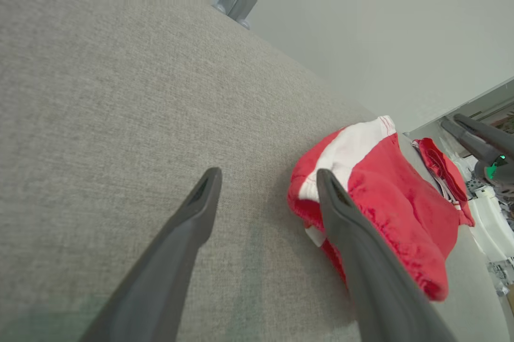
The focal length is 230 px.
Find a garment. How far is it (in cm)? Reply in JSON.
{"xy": [400, 202], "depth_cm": 20.5}
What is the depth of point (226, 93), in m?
0.182
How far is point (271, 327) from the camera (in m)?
0.121
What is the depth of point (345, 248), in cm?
7.8
